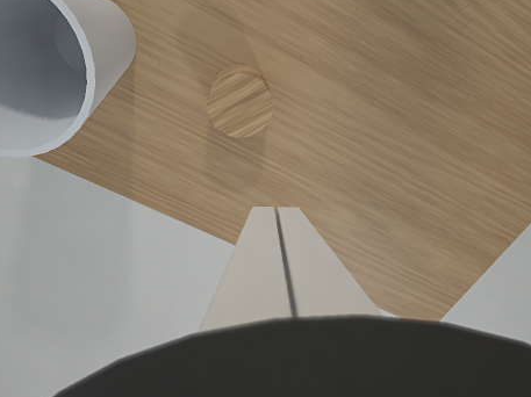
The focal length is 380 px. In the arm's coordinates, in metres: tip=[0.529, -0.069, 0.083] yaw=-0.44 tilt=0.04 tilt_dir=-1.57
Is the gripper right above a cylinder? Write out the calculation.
Cylinder: at (239, 101)
Going straight down, the gripper lands at: (260, 127)
Gap right in the picture ≈ -0.013 m
Gap up in the picture ≈ 0.015 m
Picture right, in the arm's axes = (cos(yaw), sin(yaw)) = (cos(-0.44), sin(-0.44)) = (0.905, -0.426)
Picture up, in the arm's axes = (-sin(yaw), cos(yaw)) = (0.426, 0.905)
Move = gap right * picture right + gap up * picture up = -0.013 * (0.905, -0.426) + 0.015 * (0.426, 0.905) = (-0.005, 0.019) m
New position = tip + move = (0.529, -0.069) + (-0.005, 0.019) = (0.524, -0.050) m
Length of the move = sqrt((-0.005)^2 + 0.019^2) = 0.01965 m
Lined up (within 0.02 m)? 0.01965 < 0.02, so yes
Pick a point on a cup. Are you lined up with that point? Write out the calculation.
Cup: at (6, 53)
Going straight down, the gripper lands at: (260, 127)
Gap right in the picture ≈ -0.128 m
Gap up in the picture ≈ 0.041 m
Picture right, in the arm's axes = (cos(yaw), sin(yaw)) = (cos(-0.44), sin(-0.44)) = (0.905, -0.426)
Picture up, in the arm's axes = (-sin(yaw), cos(yaw)) = (0.426, 0.905)
Move = gap right * picture right + gap up * picture up = -0.128 * (0.905, -0.426) + 0.041 * (0.426, 0.905) = (-0.098, 0.092) m
New position = tip + move = (0.529, -0.069) + (-0.098, 0.092) = (0.431, 0.023) m
Length of the move = sqrt((-0.098)^2 + 0.092^2) = 0.134 m
Lined up (within 0.02 m)? 0.134 >= 0.02, so no
